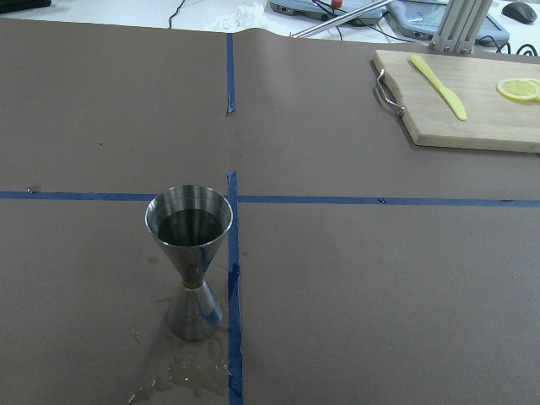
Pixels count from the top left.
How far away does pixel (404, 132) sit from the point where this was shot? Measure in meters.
0.513

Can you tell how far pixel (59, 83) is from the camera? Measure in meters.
0.510

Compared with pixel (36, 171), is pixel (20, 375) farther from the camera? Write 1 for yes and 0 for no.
0

